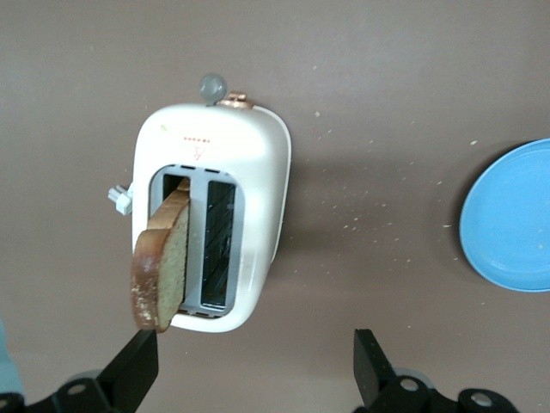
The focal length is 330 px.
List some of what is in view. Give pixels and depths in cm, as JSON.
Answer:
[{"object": "toaster", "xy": [218, 215], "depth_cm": 33.3}]

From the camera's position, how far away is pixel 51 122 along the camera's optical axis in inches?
18.01

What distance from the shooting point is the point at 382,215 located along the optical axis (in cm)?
44.7

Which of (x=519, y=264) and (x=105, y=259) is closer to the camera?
(x=519, y=264)

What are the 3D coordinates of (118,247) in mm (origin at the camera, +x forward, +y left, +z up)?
(503, 242, -56)

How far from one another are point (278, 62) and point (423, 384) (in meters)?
0.385

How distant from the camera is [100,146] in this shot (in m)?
0.460

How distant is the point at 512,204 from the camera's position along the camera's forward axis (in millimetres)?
419

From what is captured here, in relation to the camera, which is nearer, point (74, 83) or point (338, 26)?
point (338, 26)

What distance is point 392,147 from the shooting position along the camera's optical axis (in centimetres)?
42.1

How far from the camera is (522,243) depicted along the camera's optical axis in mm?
431

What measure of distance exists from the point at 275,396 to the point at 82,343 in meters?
0.340

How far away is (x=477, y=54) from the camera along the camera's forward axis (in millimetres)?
381

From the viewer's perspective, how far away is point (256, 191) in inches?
11.33

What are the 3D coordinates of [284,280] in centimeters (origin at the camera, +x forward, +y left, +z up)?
(49.0, -0.9, -10.2)

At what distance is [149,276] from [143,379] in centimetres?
11.5

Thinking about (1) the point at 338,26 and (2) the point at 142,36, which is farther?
(2) the point at 142,36

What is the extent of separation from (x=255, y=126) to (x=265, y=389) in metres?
0.457
